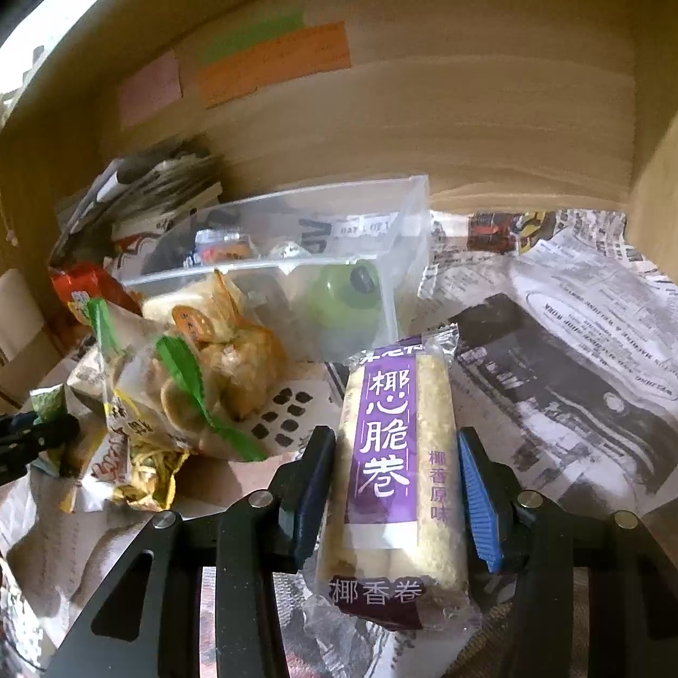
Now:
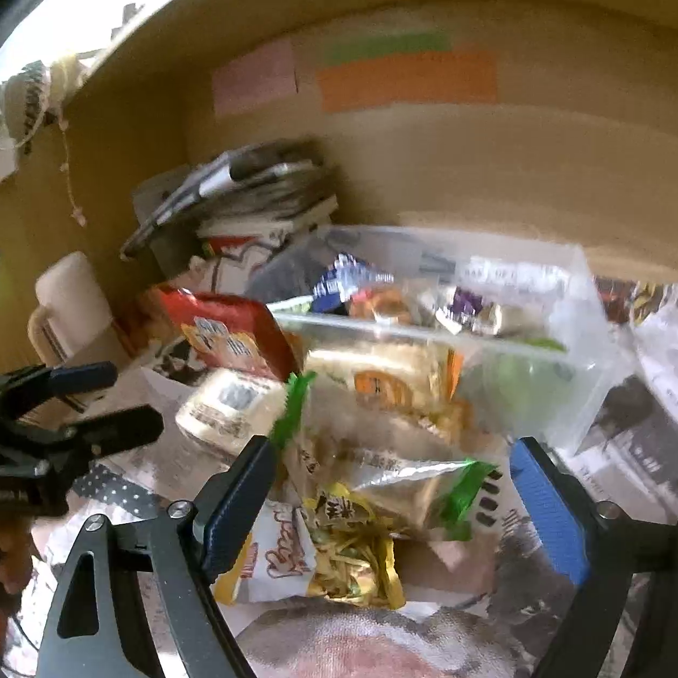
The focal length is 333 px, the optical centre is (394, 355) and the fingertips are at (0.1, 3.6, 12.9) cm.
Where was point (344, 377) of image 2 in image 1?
[167, 320]
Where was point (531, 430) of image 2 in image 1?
[352, 353]
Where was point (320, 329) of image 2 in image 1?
[155, 284]
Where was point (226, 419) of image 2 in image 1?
[96, 373]
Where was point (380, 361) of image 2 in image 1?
[181, 296]
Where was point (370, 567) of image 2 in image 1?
[156, 473]
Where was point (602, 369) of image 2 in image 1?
[402, 274]
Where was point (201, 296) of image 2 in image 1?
[72, 273]
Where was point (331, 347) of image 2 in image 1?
[159, 296]
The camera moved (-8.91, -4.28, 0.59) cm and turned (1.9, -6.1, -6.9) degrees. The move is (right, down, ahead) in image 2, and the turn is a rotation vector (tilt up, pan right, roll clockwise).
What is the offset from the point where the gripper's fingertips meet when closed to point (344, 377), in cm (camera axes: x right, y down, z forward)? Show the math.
Match in image 1: (167, 320)
Lens distortion: too large to triangulate
Estimated depth ≈ 17.5 cm
Right of the camera = (x - centre x) × depth / focal length = (344 - 394) × 17.5 / 333 = -2.6 cm
Down from the camera = (y - centre y) × depth / focal length = (377 - 355) × 17.5 / 333 = 1.2 cm
Offset = (right, down, depth) - fingertips = (-2.6, 1.2, 17.5) - (0.1, 3.6, 12.9) = (-2.7, -2.4, 4.6) cm
Would the fingertips close on that exact spot? no
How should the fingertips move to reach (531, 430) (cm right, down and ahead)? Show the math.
Match in image 1: (352, 353)
Lens distortion: too large to triangulate
Estimated depth ≈ 18.5 cm
Right of the camera ≈ 8.3 cm
Down from the camera ≈ 4.5 cm
Offset = (right, down, depth) - fingertips = (8.3, 4.5, 18.5) - (0.1, 3.6, 12.9) = (8.2, 0.9, 5.6) cm
Would the fingertips close on that exact spot? no
